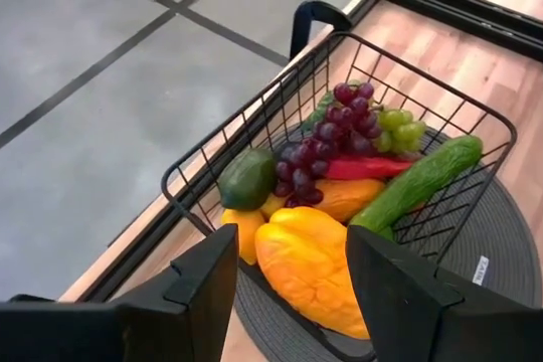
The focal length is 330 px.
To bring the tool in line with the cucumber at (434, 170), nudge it right.
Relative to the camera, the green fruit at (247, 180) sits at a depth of 33.4 cm.
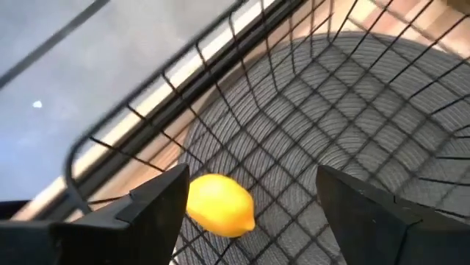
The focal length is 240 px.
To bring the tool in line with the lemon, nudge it left.
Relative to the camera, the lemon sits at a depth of 20.2 cm.
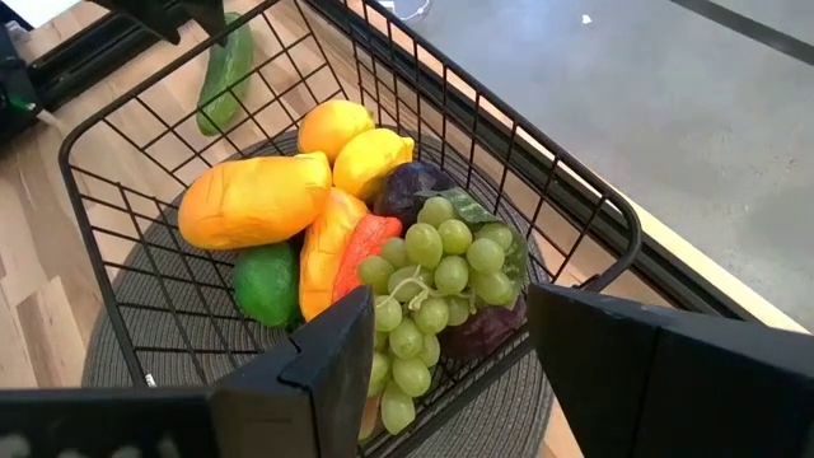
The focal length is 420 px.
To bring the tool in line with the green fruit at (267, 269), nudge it left.
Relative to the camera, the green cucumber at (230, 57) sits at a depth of 42.5 cm.
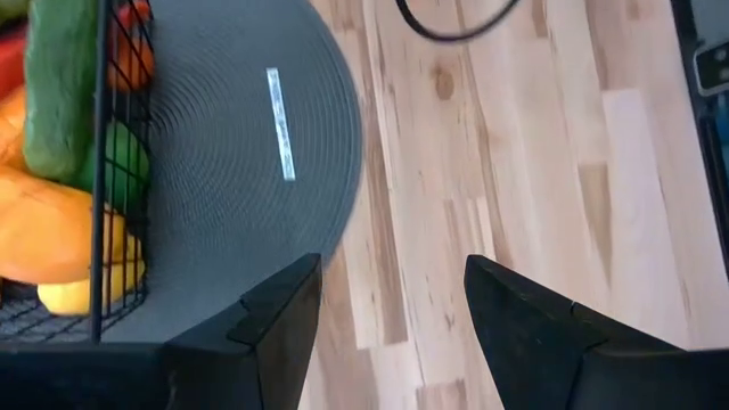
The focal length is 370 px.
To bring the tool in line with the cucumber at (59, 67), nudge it left.
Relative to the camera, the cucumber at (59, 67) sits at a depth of 21.5 cm.
